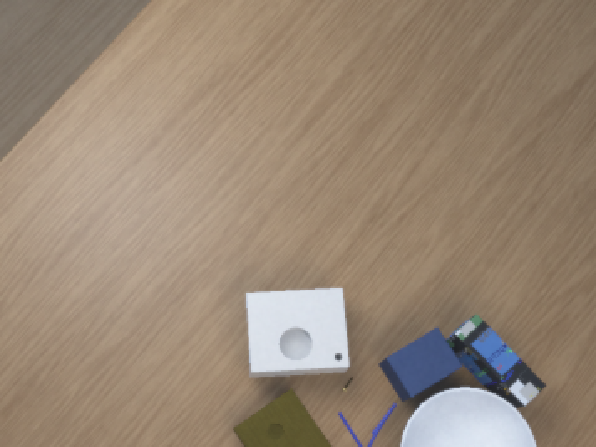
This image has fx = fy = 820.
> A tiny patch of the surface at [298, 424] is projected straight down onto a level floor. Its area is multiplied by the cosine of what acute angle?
about 0°
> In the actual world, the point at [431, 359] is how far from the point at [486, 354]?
about 0.065 metres
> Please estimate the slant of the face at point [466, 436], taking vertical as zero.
about 88°
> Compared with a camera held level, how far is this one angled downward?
about 72°
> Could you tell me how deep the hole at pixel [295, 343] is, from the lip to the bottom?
about 0.018 metres
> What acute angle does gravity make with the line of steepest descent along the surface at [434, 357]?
about 90°
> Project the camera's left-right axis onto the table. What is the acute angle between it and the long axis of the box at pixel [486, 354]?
about 47°
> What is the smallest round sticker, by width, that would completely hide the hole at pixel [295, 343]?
about 0.041 metres
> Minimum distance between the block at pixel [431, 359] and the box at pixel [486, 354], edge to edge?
about 0.011 metres
